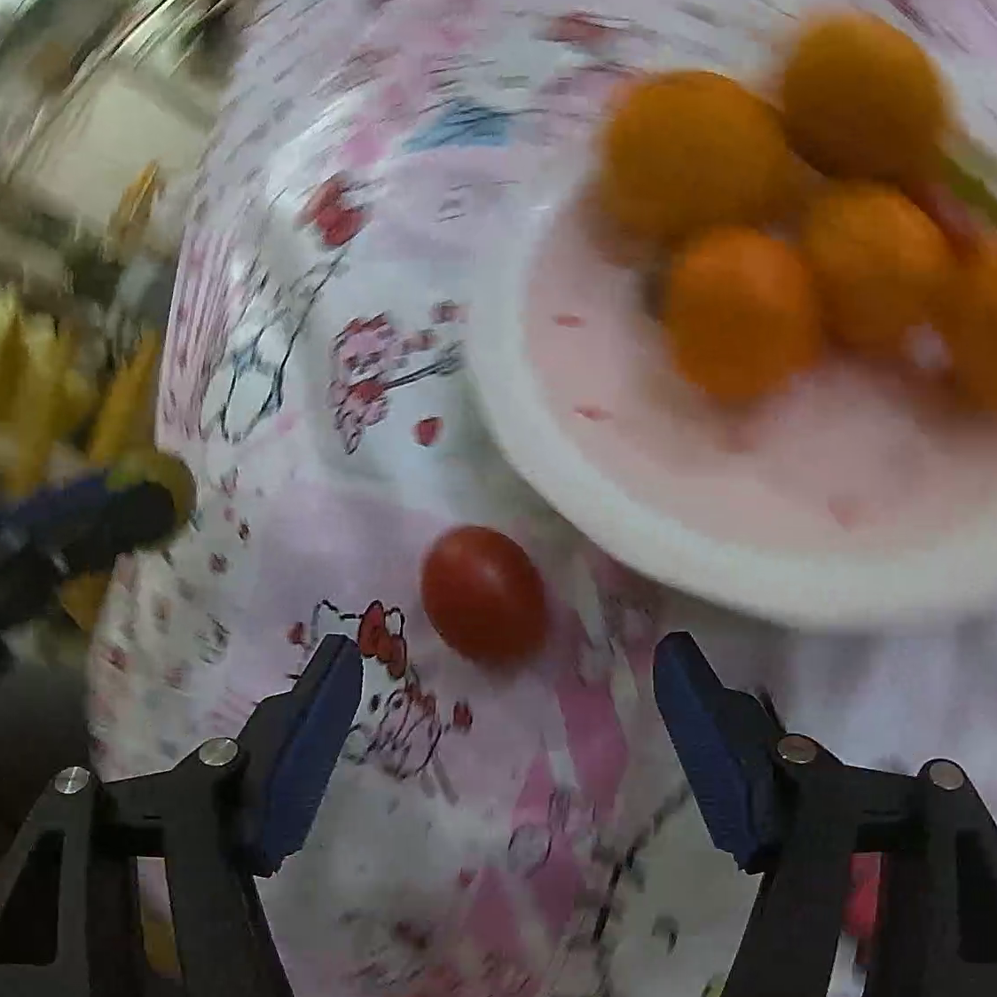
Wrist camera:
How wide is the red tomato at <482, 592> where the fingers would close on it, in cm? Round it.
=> 3
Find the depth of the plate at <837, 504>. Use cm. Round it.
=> 12
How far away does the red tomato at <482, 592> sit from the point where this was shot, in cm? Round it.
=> 14
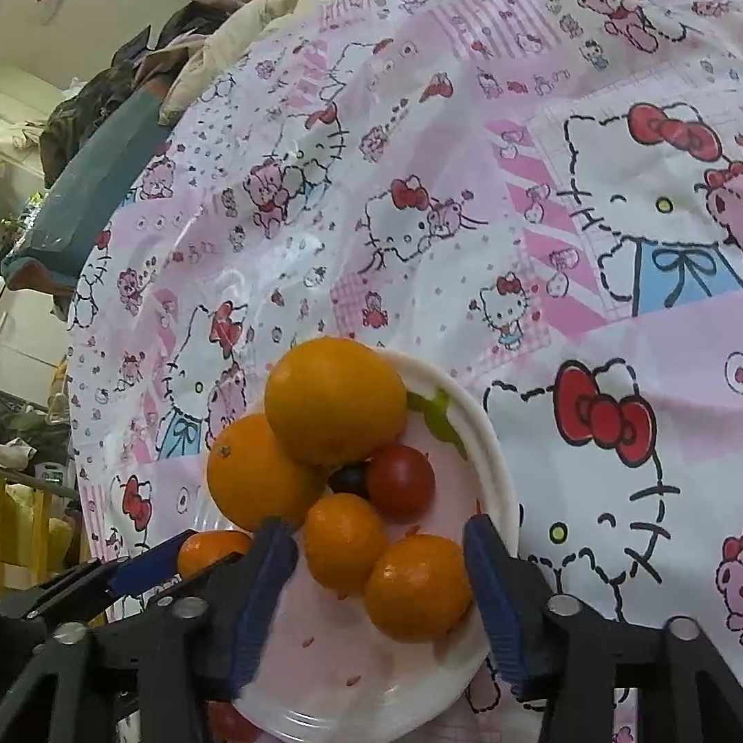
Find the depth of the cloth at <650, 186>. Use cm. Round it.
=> 14
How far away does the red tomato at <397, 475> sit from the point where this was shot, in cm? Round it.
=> 18
